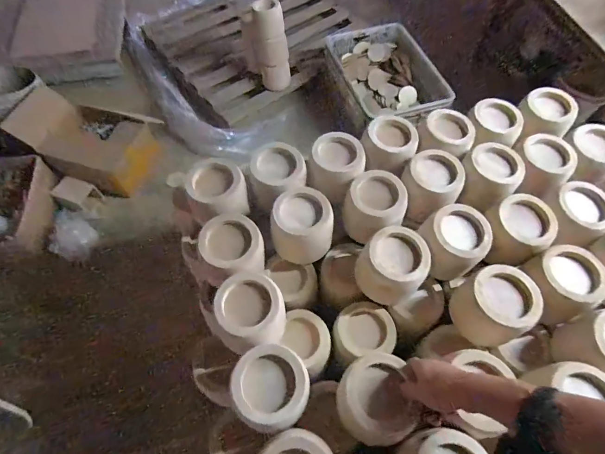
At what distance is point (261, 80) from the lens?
5.589 ft

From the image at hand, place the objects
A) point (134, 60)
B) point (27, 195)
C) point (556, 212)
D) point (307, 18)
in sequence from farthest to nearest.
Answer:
1. point (307, 18)
2. point (134, 60)
3. point (27, 195)
4. point (556, 212)

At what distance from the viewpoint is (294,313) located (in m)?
0.783

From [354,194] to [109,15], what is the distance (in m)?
1.822

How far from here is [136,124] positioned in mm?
1593

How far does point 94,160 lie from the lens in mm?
1524

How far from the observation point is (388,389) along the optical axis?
1.913ft

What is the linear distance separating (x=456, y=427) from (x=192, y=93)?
66.18 inches

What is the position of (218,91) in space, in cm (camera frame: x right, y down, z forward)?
(-39.7, -64.0, 172.6)

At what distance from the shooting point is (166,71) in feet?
5.811

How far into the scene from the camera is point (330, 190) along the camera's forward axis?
2.760 feet

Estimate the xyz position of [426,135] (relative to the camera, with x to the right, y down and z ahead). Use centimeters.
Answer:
(28.9, -21.2, 84.8)

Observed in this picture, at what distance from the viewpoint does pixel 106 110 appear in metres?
1.573

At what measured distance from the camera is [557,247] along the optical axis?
0.719m

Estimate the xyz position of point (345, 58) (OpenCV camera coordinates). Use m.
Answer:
(0.193, -0.752, 1.630)

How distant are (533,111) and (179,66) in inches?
60.19

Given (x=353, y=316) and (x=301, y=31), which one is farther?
(x=301, y=31)

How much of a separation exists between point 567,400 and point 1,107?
6.033ft

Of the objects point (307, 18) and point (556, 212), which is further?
point (307, 18)

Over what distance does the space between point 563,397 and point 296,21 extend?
2.201m

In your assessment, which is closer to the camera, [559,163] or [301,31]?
[559,163]

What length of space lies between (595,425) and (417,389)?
0.731ft

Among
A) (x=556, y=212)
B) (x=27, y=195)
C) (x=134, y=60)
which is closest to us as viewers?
(x=556, y=212)
